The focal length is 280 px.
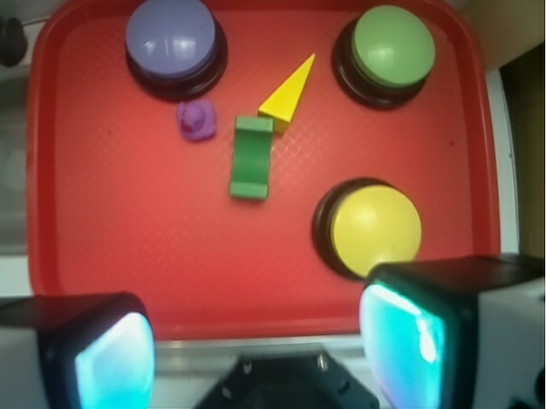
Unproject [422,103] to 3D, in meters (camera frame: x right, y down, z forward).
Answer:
(0.152, -0.098, 0.253)

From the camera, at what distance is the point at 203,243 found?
0.24 metres

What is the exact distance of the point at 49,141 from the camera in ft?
0.77

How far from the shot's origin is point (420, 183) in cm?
25.1

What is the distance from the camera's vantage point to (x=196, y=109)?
0.712 feet

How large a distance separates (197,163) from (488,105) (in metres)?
0.28

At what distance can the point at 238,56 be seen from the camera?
0.24 metres

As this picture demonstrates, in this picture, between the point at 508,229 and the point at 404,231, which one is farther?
the point at 508,229

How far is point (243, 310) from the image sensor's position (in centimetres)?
24.2

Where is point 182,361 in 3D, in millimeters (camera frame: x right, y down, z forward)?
(-66, 133, 238)

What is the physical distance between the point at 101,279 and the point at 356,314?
0.23m

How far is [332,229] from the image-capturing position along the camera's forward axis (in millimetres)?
218

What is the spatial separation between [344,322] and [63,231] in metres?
0.26

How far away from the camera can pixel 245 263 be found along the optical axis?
0.793 ft

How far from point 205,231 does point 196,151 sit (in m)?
0.07

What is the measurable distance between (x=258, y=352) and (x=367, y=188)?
0.529 feet

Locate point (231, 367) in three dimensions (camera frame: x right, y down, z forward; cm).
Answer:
(-2.3, 13.0, 22.6)

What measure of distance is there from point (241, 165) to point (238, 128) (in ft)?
0.10

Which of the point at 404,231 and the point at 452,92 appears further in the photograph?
the point at 452,92

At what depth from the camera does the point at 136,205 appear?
239mm
